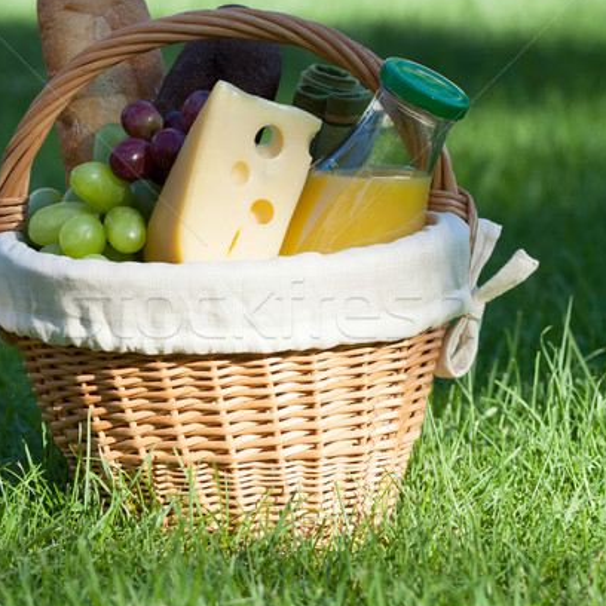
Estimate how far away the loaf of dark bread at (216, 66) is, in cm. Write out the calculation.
Edge pixels: (159, 90), (282, 70)
Actual size: about 8.4 cm
Apparent size = sqrt((282 - 159)^2 + (90 - 70)^2) = 125 px
Focal length: about 3150 px
Depth = focal length * actual size / apparent size = 3150 * 8.4 / 125 = 211.7 cm
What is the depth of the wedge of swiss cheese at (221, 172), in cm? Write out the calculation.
Edge pixels: (235, 87), (169, 263)
Actual size: about 12.1 cm
Apparent size = sqrt((235 - 169)^2 + (263 - 87)^2) = 188 px
Depth = focal length * actual size / apparent size = 3150 * 12.1 / 188 = 202.7 cm
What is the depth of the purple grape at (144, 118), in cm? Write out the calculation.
Edge pixels: (120, 120), (163, 120)
Actual size: about 2.8 cm
Apparent size = 163 - 120 = 43 px
Depth = focal length * actual size / apparent size = 3150 * 2.8 / 43 = 205.1 cm
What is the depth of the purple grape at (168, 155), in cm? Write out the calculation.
Edge pixels: (178, 130), (155, 179)
Actual size: about 3.6 cm
Apparent size = sqrt((178 - 155)^2 + (179 - 130)^2) = 54 px
Depth = focal length * actual size / apparent size = 3150 * 3.6 / 54 = 210.0 cm
